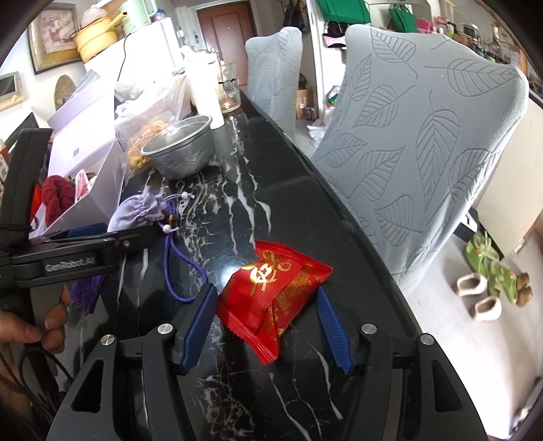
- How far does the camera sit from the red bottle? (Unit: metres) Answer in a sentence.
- I don't see any red bottle in this image.
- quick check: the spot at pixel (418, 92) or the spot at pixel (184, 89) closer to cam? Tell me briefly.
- Closer: the spot at pixel (418, 92)
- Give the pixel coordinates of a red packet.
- (275, 292)
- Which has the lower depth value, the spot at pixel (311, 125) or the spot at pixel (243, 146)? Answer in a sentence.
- The spot at pixel (243, 146) is nearer the lens.
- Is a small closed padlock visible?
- no
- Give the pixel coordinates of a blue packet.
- I'd need a view that shows the blue packet, and this one doesn't.
